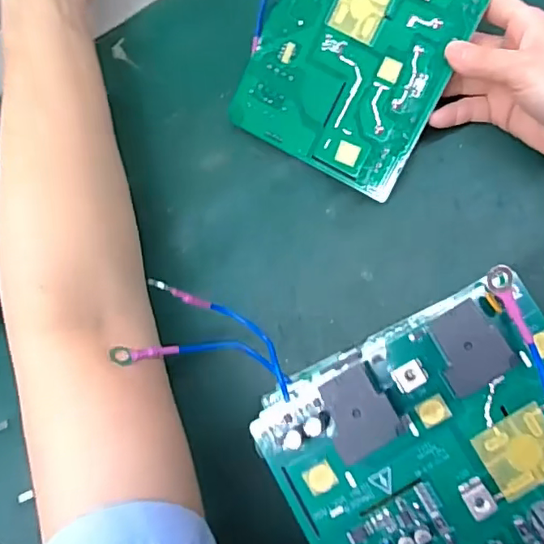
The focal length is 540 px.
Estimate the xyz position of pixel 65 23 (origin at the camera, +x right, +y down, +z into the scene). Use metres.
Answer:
(-0.115, -0.142, 0.325)

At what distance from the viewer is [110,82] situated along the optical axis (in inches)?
14.96

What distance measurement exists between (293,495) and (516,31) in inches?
10.39

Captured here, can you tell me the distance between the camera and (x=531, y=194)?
1.015ft

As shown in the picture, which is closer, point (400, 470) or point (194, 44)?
point (400, 470)

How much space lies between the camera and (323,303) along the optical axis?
13.26 inches

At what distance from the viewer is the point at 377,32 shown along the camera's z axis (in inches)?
11.98

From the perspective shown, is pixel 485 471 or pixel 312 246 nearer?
pixel 485 471

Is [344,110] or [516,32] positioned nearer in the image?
[516,32]

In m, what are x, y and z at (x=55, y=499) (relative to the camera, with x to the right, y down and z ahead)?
(-0.093, 0.100, 0.258)

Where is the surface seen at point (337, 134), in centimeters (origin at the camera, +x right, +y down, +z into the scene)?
(4.1, -8.4, 32.1)

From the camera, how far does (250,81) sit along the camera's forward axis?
33.6cm

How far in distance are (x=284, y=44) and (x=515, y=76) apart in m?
0.139

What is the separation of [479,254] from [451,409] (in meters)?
0.134

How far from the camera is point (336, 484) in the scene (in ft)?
0.733

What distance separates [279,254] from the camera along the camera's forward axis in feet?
1.136

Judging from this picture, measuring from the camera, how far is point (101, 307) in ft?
0.953

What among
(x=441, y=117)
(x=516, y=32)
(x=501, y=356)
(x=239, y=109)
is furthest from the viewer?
(x=239, y=109)

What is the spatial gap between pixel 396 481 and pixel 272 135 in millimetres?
214

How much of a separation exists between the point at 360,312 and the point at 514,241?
10.5 cm

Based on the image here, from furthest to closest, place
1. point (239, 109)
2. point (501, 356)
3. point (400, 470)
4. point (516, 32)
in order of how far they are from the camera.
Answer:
1. point (239, 109)
2. point (516, 32)
3. point (400, 470)
4. point (501, 356)

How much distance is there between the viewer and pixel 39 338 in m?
0.278

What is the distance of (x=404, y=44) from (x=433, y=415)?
21.0 centimetres
